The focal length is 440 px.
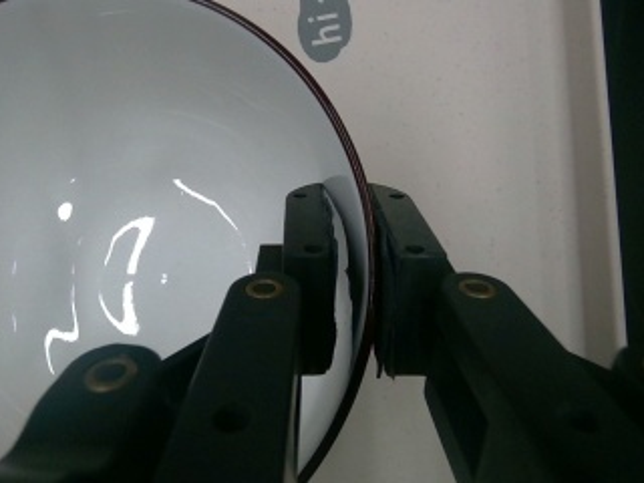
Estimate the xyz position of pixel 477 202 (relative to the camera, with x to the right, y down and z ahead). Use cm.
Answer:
(4.9, -1.2, 13.9)

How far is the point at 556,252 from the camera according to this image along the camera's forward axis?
0.445 feet

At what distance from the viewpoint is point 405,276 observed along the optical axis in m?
0.08

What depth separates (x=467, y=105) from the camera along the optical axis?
14.3cm

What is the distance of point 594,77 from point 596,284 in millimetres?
66

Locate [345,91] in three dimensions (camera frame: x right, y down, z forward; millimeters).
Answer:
(8, -50, 146)

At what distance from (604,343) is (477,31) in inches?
4.22

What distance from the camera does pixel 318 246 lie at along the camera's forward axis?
8.4 cm

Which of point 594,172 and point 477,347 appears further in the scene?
point 594,172

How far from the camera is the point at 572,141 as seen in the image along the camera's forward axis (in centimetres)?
13.9

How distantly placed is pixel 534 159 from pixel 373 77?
58 mm

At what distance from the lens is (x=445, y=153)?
141 millimetres

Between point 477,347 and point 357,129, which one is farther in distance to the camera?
point 357,129

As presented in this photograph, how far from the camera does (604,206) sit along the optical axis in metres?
0.14

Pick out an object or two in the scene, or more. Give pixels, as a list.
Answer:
- bowl (91, 202)

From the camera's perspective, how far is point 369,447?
13.7 centimetres
